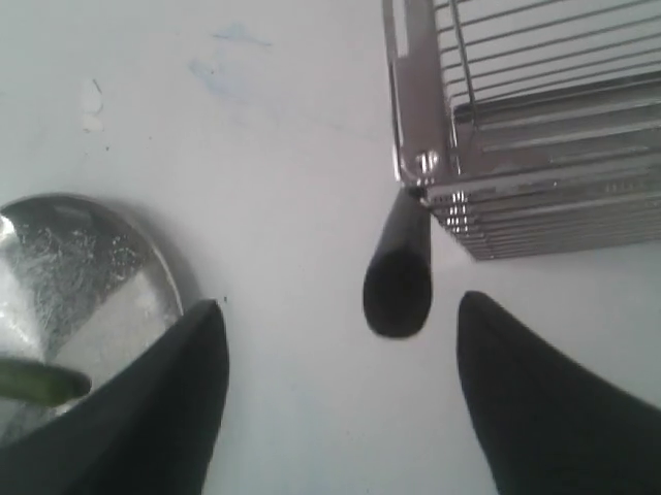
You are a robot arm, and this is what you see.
distance camera the spot at pixel column 176, row 238
(Unit: inches) Number only.

15.4

depth from camera for the holder at pixel column 537, row 104
(Unit: inches) Number only.

13.1

How much farther into the scene does the spot at pixel column 420, row 434 lie than the spot at pixel column 172, row 414, in inches? Number only.

8.8

What's the distance between the holder at pixel column 537, row 104 and the spot at pixel column 490, row 393, in inches? Number only.

11.0

Distance of the spot at pixel column 150, row 342 from the lens, in inches? Number only.

14.7

which is deeper the spot at pixel column 58, row 193 or the spot at pixel column 490, row 393

spot at pixel column 58, row 193

How far does the spot at pixel column 285, row 186 lie from the point of view of this shot, in inches? Number only.

14.7

Give me the direct distance from the spot at pixel column 285, row 186 to the spot at pixel column 150, row 342. (Unit: inches) Number only.

5.9

